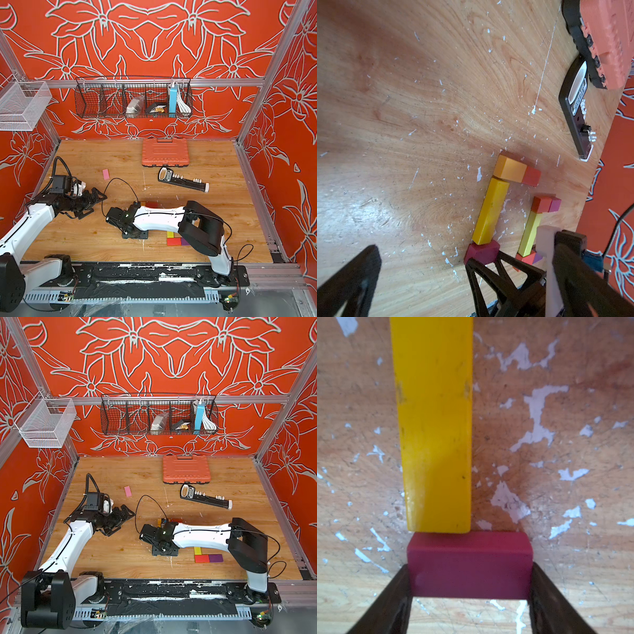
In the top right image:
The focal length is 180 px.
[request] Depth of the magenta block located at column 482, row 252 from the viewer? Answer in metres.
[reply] Its depth is about 0.261 metres.
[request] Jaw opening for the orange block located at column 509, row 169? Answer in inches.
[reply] Roughly 1.1 inches.
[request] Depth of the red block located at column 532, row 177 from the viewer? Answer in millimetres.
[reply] 307 millimetres from the camera.
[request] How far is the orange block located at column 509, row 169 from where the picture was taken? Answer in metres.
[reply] It's roughly 0.257 metres from the lens.
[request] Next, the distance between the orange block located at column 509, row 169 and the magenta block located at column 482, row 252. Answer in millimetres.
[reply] About 122 millimetres.
